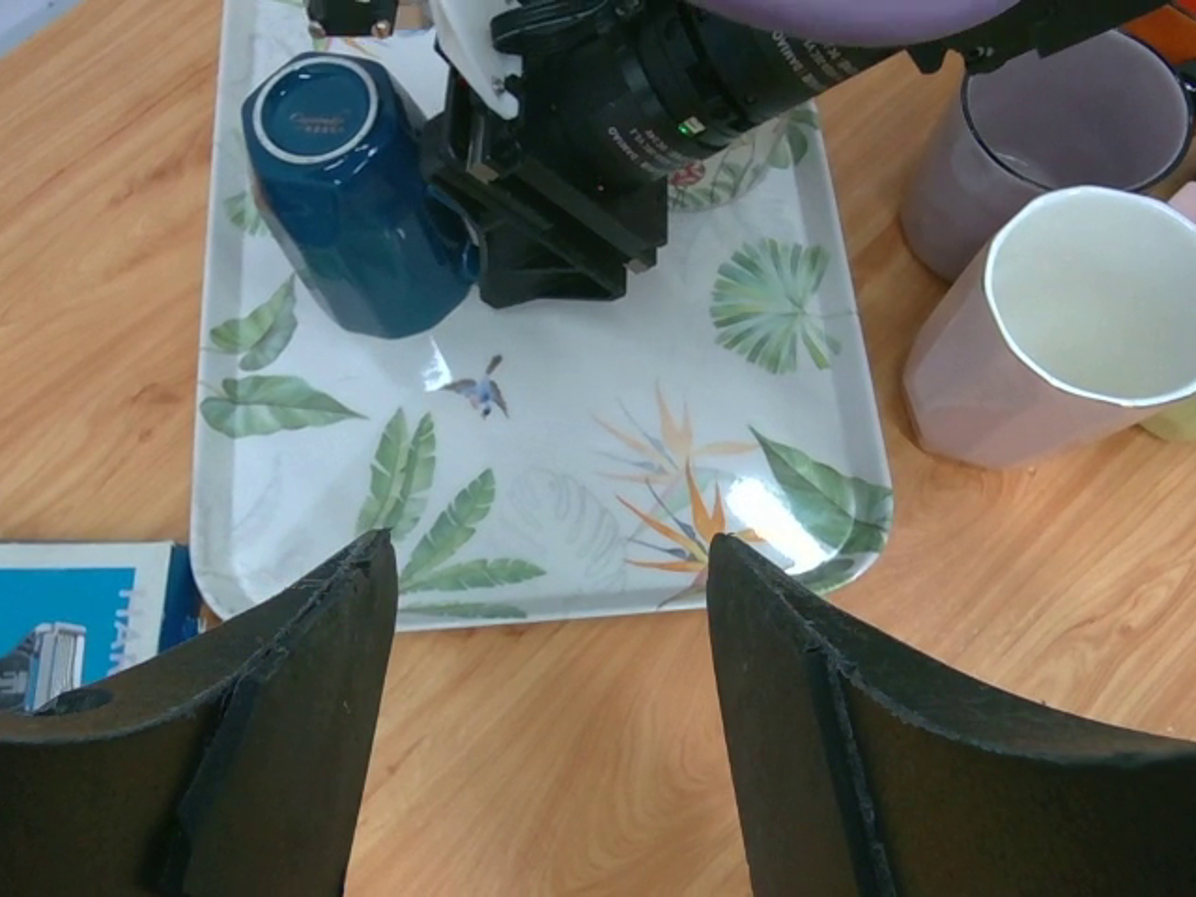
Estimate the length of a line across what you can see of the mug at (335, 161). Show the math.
Real span ≈ 12.4 cm
Edges: (289, 61), (414, 333)
Apparent span = sqrt((414 - 289)^2 + (333 - 61)^2) = 299 px
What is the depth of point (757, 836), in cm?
11.2
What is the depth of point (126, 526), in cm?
37.6
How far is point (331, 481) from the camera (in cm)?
37.3
